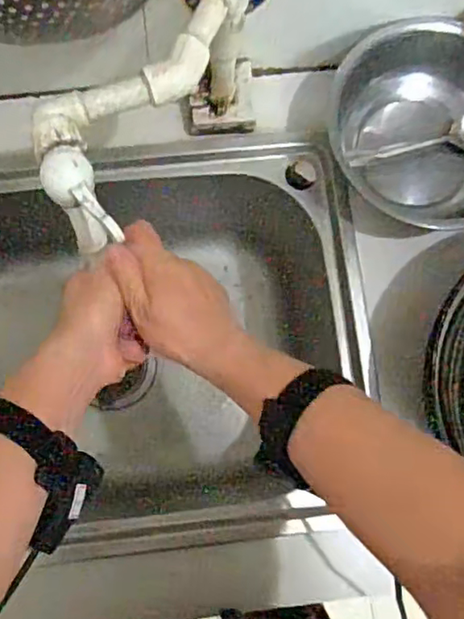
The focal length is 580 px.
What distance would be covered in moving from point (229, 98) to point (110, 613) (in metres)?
0.510

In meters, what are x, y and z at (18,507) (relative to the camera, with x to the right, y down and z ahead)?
(-0.122, 0.112, 0.320)

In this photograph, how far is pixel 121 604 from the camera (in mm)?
537

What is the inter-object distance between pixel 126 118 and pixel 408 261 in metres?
0.319

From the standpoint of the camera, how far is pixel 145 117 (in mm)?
600

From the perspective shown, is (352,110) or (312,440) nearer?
(312,440)

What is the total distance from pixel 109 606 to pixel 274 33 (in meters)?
0.627

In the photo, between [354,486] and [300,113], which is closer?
[354,486]

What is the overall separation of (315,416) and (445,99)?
0.413 metres

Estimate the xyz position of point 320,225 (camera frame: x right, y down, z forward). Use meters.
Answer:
(0.087, -0.084, 0.595)

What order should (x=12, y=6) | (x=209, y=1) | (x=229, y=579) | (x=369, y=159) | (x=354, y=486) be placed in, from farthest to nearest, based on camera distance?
(x=369, y=159)
(x=229, y=579)
(x=209, y=1)
(x=12, y=6)
(x=354, y=486)

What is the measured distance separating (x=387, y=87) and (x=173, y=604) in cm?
54.3

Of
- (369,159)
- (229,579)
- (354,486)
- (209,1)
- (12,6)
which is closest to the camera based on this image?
(354,486)

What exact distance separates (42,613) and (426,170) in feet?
1.863

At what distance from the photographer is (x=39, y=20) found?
407 millimetres

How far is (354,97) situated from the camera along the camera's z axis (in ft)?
1.989

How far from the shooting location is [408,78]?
59.0 centimetres

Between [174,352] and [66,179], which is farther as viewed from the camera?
[174,352]

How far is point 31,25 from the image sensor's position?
1.339 feet

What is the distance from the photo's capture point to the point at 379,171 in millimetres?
609

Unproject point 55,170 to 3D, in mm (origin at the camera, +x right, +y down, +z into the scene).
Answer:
(-106, -82, 345)

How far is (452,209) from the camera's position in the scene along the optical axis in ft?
1.981

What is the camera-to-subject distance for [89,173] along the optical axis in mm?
356
